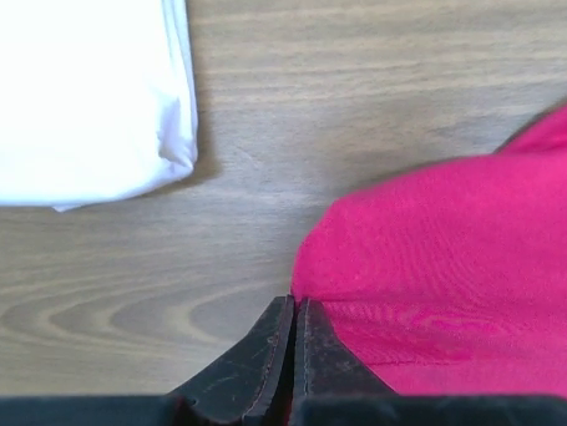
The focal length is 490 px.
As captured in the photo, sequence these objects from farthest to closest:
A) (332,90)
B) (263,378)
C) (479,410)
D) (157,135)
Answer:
1. (332,90)
2. (157,135)
3. (263,378)
4. (479,410)

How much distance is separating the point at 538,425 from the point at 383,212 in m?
0.160

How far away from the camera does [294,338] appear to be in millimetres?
108

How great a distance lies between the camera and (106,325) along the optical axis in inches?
8.47

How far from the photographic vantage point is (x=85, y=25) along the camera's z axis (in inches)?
7.24

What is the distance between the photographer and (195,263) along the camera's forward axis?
208mm

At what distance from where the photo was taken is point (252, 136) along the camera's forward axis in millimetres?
200

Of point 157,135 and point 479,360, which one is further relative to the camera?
point 479,360

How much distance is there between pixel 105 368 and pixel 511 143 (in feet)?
0.644

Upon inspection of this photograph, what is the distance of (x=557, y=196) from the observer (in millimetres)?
180

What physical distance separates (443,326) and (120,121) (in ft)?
0.476

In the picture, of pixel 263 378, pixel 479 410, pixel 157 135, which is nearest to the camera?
pixel 479 410

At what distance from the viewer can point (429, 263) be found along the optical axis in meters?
0.188

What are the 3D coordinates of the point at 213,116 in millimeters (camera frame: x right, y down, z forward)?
(-28, -38, 202)

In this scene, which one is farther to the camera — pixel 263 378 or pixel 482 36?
pixel 482 36

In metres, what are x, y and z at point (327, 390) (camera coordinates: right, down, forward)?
(0.007, 0.028, 0.076)

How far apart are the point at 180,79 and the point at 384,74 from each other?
0.254ft

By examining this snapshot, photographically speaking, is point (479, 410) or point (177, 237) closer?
point (479, 410)

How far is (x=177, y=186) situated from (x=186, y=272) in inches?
1.42

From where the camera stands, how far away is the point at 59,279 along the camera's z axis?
216 millimetres

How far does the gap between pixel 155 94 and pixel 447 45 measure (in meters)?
0.111

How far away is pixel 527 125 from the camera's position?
7.32 inches

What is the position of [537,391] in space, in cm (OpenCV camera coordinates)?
(10.8, 7.6, 19.3)
